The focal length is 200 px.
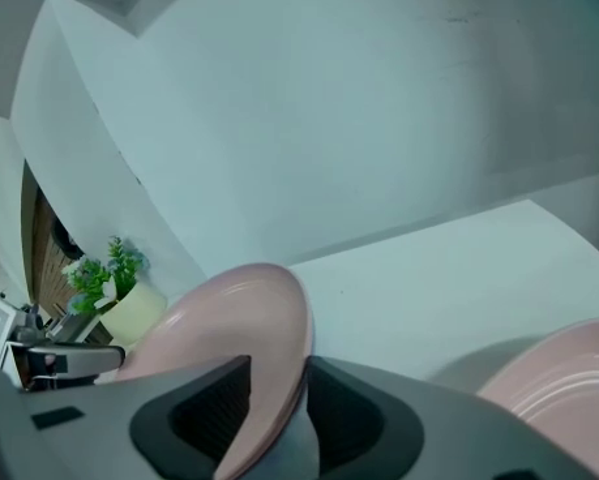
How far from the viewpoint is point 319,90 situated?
321 mm

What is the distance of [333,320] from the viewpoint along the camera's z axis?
178 mm

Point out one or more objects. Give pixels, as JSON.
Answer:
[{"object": "plate", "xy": [209, 338]}]

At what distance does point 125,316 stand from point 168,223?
0.186 meters

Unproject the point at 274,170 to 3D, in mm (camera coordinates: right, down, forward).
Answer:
(-50, -145, 402)

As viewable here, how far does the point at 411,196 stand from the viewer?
397 millimetres

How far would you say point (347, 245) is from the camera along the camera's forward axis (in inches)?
18.27

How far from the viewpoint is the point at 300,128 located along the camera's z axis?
35.9 cm

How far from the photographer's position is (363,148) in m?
0.364

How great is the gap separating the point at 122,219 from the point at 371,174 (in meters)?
0.482

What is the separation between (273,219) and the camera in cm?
45.4

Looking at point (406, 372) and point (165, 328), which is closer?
point (406, 372)

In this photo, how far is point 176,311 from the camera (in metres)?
0.212

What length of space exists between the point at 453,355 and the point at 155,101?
448 mm

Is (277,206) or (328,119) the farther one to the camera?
(277,206)

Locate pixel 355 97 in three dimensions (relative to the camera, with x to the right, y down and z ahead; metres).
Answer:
(0.104, -0.259, 0.321)

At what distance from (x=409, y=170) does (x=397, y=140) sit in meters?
0.064

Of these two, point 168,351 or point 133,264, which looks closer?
point 168,351
